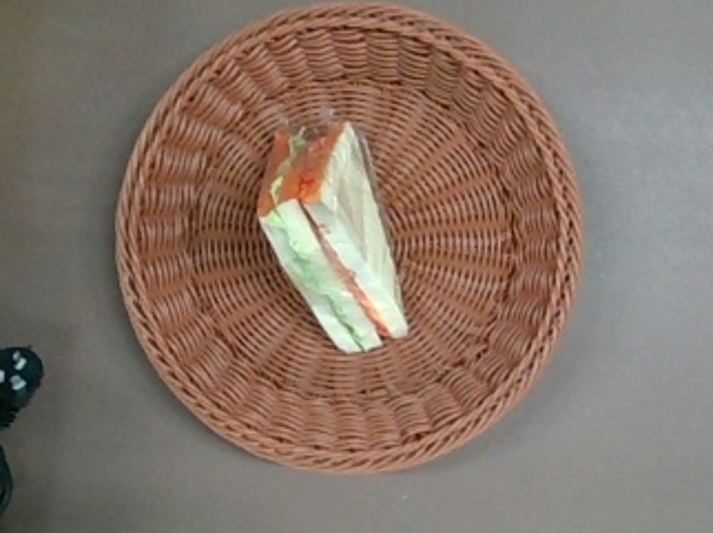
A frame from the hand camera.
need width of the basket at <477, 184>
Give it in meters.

Around 0.288 meters across.

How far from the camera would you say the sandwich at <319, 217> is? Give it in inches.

I'd say 18.1 inches.

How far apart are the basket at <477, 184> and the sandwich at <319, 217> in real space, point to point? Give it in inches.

It's about 5.9 inches.

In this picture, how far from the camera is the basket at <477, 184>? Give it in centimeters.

I'd estimate 56.7 centimeters.

